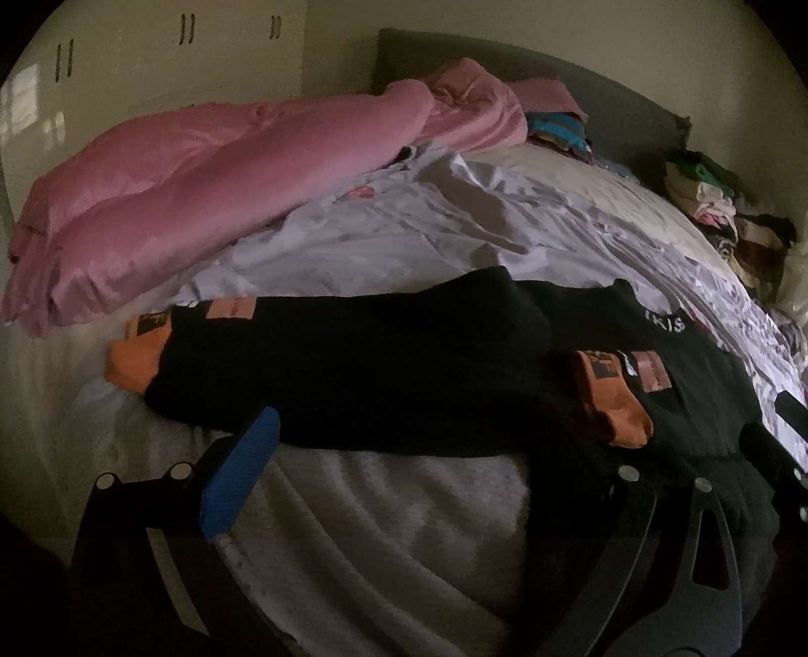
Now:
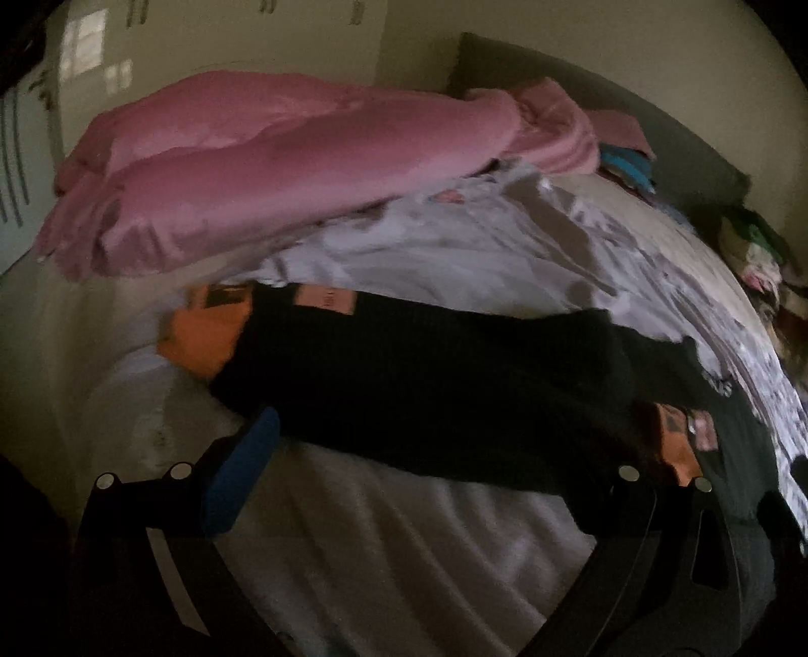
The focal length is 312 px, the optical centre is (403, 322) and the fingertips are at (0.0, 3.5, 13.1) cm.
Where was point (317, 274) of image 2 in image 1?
[225, 288]
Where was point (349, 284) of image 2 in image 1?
[254, 292]
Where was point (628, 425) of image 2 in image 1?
[545, 379]
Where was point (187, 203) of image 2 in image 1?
[113, 250]
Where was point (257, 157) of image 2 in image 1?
[168, 196]
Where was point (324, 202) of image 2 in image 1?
[234, 224]
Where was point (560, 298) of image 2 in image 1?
[462, 266]
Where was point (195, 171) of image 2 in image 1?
[117, 220]
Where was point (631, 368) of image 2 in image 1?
[546, 321]
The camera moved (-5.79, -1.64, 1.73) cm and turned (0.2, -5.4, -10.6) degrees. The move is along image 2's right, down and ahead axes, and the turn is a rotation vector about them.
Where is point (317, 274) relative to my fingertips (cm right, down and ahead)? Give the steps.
Same point in image 1: (225, 288)
Lens distortion: too large to triangulate
Depth by eye ≈ 24.1 cm
Right of the camera ≈ -6.9 cm
Down from the camera ≈ -3.8 cm
From the fingertips = (right, down, depth) - fingertips = (-6.9, -3.8, 24.1) - (0.0, 3.5, 13.1) = (-6.9, -7.3, 11.0) cm
If I closed now, would that point be between the fingertips? no
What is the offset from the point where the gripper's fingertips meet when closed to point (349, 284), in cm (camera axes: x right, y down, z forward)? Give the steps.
Same point in image 1: (254, 292)
Lens distortion: too large to triangulate
Depth by eye ≈ 24.6 cm
Right of the camera = (x - centre x) · depth / focal length = (349 - 403) · 24.6 / 312 = -4.3 cm
Down from the camera = (y - centre y) · depth / focal length = (284 - 322) · 24.6 / 312 = -3.0 cm
From the fingertips = (right, down, depth) - fingertips = (-4.3, -3.0, 24.6) - (0.0, 3.5, 13.1) = (-4.3, -6.5, 11.5) cm
If I closed now, would that point be between the fingertips? no
